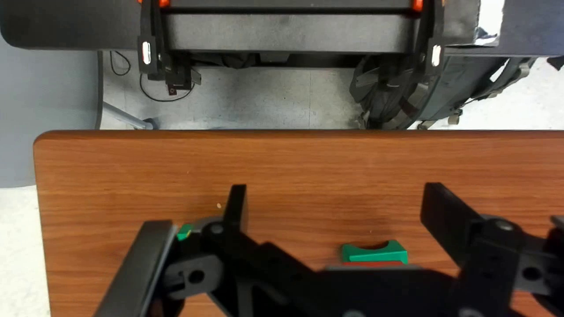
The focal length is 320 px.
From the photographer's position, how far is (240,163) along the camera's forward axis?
0.349 meters

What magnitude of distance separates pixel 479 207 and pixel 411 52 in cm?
18.7

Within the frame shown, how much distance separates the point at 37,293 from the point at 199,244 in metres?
1.439

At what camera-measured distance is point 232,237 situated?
10.9 cm

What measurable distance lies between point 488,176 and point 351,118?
2.728 feet

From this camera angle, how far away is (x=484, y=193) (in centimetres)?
35.7

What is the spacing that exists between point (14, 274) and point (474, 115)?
173.8cm

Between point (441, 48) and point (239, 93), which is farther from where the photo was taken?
point (239, 93)

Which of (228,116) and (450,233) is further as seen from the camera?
(228,116)

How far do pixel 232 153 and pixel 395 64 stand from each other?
20.3cm

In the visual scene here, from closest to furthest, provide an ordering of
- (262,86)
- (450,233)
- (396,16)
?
(450,233) < (396,16) < (262,86)

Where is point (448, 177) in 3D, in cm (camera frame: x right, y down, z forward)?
(18.1, 2.0, 35.3)

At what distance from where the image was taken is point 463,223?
0.123 meters

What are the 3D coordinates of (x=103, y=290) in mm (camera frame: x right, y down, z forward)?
(-202, 148, 365)

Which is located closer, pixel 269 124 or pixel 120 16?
pixel 120 16

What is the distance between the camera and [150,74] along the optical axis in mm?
312

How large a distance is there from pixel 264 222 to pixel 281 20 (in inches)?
8.39

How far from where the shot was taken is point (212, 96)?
1160 mm

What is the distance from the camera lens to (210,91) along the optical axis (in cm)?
115.8

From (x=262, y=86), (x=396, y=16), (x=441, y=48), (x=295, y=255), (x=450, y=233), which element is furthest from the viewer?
(x=262, y=86)

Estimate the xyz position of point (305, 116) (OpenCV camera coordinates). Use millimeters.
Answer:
(82, -158, 1167)

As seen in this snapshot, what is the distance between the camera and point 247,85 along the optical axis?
1.153 metres

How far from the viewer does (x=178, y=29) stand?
33.2 centimetres
